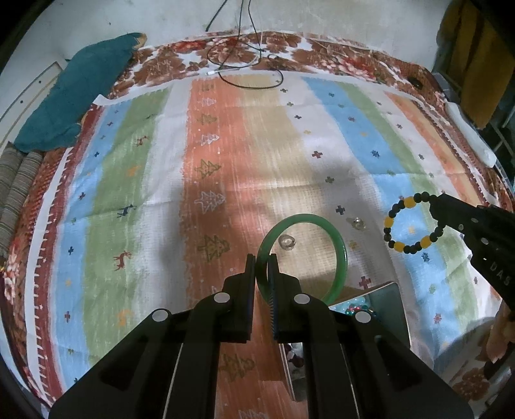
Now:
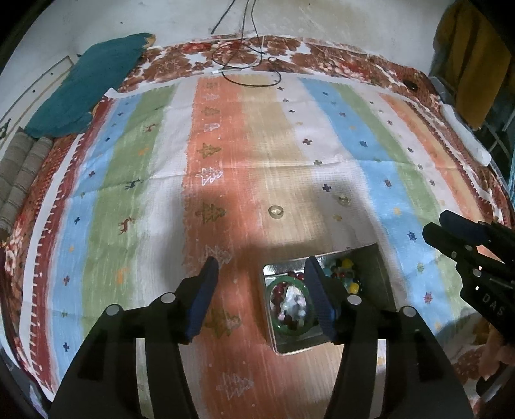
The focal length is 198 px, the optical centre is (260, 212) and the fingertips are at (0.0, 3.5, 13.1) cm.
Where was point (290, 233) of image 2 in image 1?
[303, 266]
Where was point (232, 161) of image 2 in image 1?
[235, 182]
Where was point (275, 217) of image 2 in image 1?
[286, 249]
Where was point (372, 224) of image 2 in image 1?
[387, 249]
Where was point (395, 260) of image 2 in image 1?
[409, 287]
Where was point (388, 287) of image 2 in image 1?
[403, 318]
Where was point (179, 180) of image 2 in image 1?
[176, 208]
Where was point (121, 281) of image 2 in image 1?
[124, 323]
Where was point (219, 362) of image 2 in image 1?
[234, 403]
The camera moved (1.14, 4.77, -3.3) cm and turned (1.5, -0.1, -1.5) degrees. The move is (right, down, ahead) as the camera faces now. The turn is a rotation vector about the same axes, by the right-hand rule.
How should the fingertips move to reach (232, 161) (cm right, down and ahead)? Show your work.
In image 1: (235, 182)
Lens distortion: small
With the camera's turn undone = (235, 182) rotated by (-1.5, 0.1, 1.5) degrees = (236, 187)
Parallax in y = 187 − 161 = 26 px
Pixels from centre = 187 − 212 = -25 px
Depth = (focal length × move down − pixels from centre × move ahead) ÷ parallax = (198 × 4.77 − (-25) × (-3.3)) ÷ 26 = (944.46 − 82.5) ÷ 26 = 861.96 ÷ 26 = 33.2 cm
Right of the camera ≈ -4.9 cm
Down from the camera ≈ -8.8 cm
Offset = (right, down, depth) − fingertips = (-4.9, -8.8, 33.2) − (0.0, 3.5, 13.1) = (-4.9, -12.3, 20.1) cm
Between the fingers? no
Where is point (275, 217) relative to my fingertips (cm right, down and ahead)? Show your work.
In image 1: (286, 249)
Lens distortion: small
With the camera's turn undone = (286, 249) rotated by (-1.5, 0.1, 1.5) degrees = (285, 255)
Parallax in y = 255 − 217 = 38 px
Pixels from centre = 255 − 212 = 43 px
Depth = (focal length × move down − pixels from centre × move ahead) ÷ parallax = (198 × 4.77 − 43 × (-3.3)) ÷ 38 = (944.46 − (-141.9)) ÷ 38 = 1086.36 ÷ 38 = 28.6 cm
Right of the camera = (x − centre x) × depth ÷ focal length = (275 − 260) × 28.6 ÷ 198 = 2.2 cm
Down from the camera = (y − centre y) × depth ÷ focal length = (217 − 212) × 28.6 ÷ 198 = 0.7 cm
Offset = (right, down, depth) − fingertips = (2.2, 0.7, 28.6) − (0.0, 3.5, 13.1) = (2.2, -2.8, 15.5) cm
Between the fingers? no
